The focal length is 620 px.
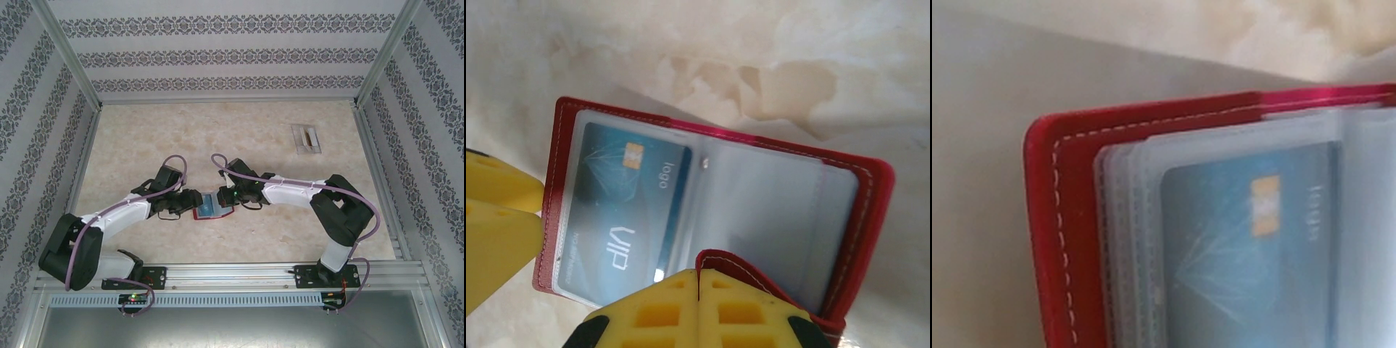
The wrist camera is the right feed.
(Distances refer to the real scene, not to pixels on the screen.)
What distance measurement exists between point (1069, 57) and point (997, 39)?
0.01m

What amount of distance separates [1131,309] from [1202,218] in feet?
0.06

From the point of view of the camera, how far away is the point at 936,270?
0.344 feet

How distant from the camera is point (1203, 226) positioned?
0.332 feet

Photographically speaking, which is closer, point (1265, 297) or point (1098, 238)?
point (1098, 238)

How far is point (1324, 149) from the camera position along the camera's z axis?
0.399 ft

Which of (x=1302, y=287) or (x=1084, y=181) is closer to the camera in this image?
(x=1084, y=181)

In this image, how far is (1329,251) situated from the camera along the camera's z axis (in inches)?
4.98

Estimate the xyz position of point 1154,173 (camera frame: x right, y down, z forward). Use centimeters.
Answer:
(-0.1, 0.0, 9.4)

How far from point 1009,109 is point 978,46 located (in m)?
0.01

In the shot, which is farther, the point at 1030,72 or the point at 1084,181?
the point at 1030,72

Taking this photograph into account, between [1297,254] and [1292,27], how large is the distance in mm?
50

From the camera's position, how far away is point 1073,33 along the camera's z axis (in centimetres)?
11.3

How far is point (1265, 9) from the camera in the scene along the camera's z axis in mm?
132

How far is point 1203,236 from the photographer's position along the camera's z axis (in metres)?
0.10

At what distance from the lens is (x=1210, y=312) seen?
10.4 centimetres

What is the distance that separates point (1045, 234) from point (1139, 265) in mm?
16

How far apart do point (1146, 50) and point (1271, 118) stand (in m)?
0.03

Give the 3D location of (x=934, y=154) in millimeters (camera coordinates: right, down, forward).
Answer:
(-37, -3, 103)

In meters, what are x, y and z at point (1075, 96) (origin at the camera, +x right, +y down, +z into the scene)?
(-0.016, -0.014, 0.114)

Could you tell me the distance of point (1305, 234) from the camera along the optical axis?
12.0 cm
